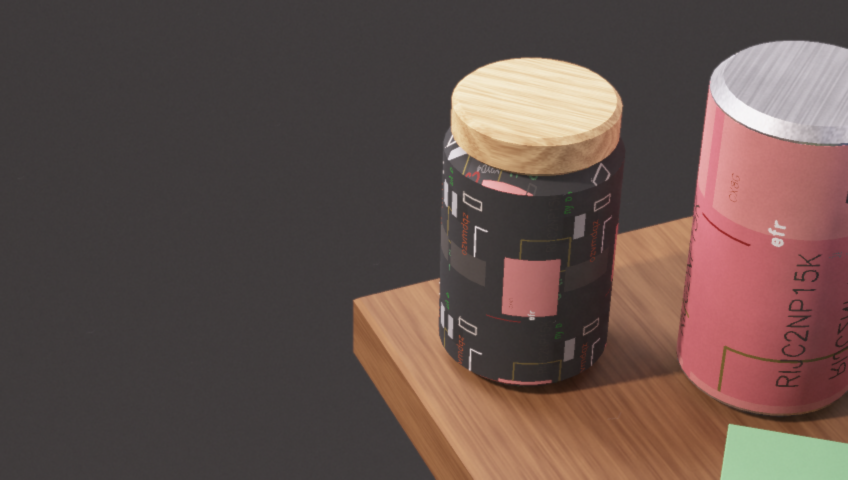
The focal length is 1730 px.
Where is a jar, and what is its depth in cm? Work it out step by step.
Location: (529, 220)
Opposite edges: (527, 386), (536, 58)
Span in the image = √((536 - 527)² + (386 - 58)²) = 328 px
Real span ≈ 11.8 cm
Distance from the camera = focal length × real span / span in the image = 1730 × 11.8 / 328 = 62.2 cm
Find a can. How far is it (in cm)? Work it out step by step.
Location: (771, 234)
Opposite edges: (762, 44), (762, 415)
Span in the image = 415 - 44 = 371 px
Real span ≈ 13.2 cm
Distance from the camera = focal length × real span / span in the image = 1730 × 13.2 / 371 = 61.6 cm
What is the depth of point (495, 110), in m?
0.589
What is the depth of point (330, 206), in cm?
189.9
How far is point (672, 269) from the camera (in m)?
0.700
